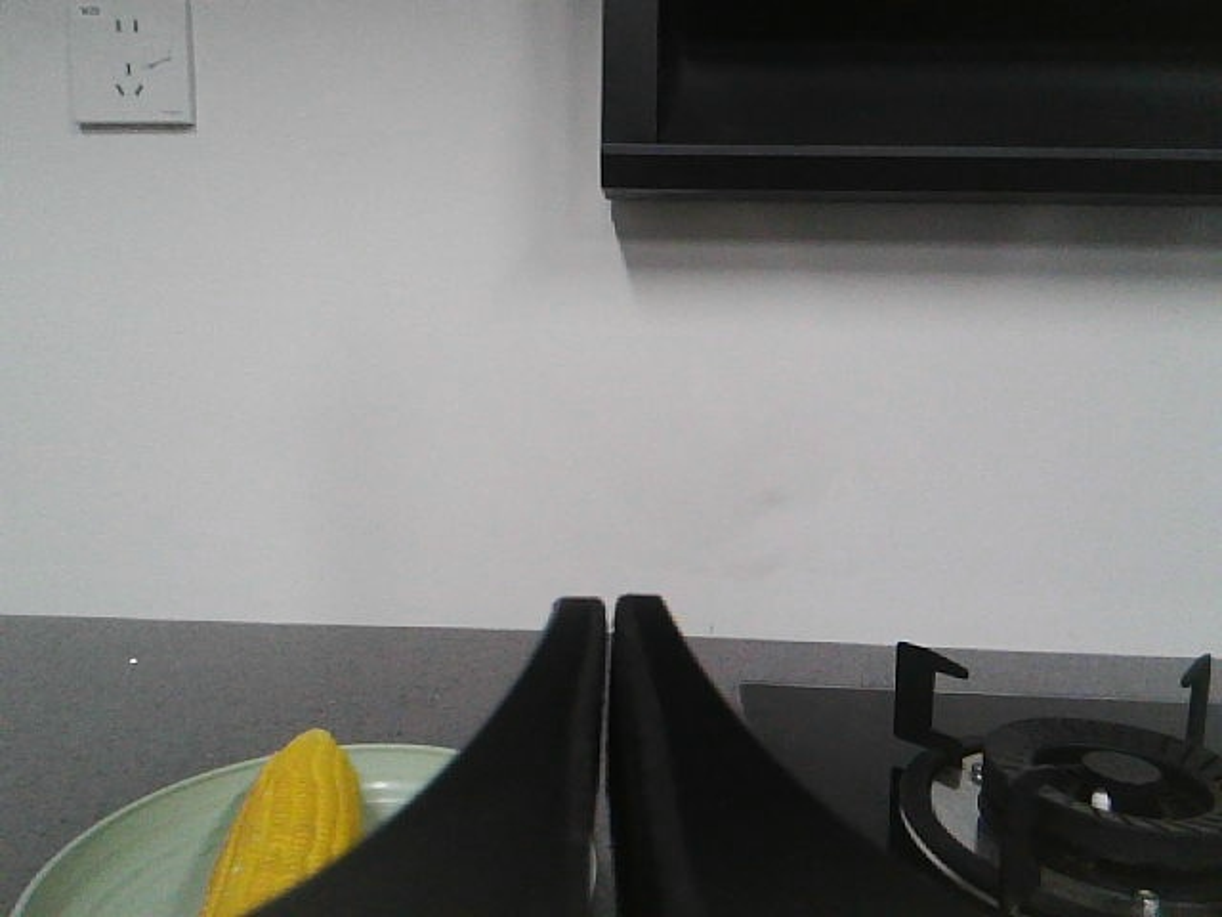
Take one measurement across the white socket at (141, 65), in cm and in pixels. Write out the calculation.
Physical size ≈ 8.9 cm
Edge pixels: (69, 65), (193, 65)
Size in pixels = 193 - 69 = 124 px
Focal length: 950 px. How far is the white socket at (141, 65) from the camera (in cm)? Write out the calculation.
Depth = focal length * physical size / size in pixels = 950 * 8.9 / 124 = 68.2 cm
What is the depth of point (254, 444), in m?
0.732
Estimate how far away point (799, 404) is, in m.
0.713
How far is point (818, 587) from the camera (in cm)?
73.2
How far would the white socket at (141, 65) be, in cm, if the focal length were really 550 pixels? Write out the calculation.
Depth = focal length * physical size / size in pixels = 550 * 8.9 / 124 = 39.5 cm
